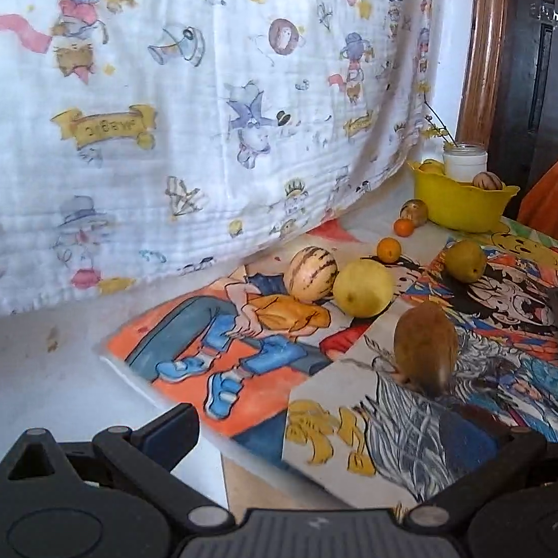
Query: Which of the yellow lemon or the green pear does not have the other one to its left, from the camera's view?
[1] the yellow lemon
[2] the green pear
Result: 1
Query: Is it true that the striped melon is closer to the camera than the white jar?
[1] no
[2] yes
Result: 2
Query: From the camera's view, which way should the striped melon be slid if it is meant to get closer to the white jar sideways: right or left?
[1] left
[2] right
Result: 2
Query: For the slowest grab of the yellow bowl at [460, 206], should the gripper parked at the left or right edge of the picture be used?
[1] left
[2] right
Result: 1
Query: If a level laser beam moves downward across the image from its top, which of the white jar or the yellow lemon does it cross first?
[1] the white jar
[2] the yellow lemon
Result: 1
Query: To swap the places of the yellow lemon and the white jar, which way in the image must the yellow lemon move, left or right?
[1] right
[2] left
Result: 1
